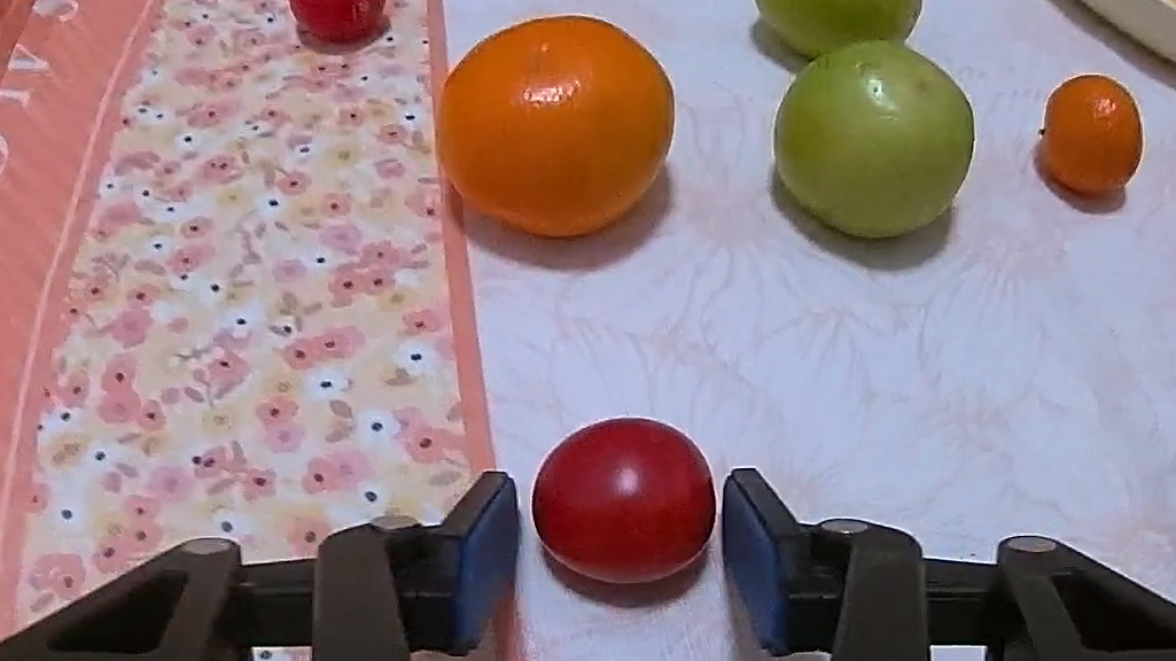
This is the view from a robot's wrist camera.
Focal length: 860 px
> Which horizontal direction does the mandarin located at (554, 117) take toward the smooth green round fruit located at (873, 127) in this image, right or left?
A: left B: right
B: right
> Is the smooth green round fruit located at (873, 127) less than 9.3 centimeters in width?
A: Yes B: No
A: Yes
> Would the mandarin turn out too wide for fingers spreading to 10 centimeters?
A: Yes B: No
B: No
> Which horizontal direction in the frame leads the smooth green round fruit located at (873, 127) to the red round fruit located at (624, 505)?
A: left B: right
A: left
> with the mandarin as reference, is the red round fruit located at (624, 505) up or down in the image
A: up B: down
B: down
